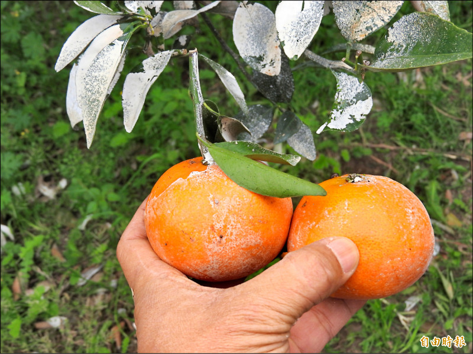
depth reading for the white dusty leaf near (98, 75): 32.2 centimeters
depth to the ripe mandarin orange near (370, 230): 32.0 centimeters
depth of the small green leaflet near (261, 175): 31.5 centimeters
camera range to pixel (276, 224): 33.6 centimeters
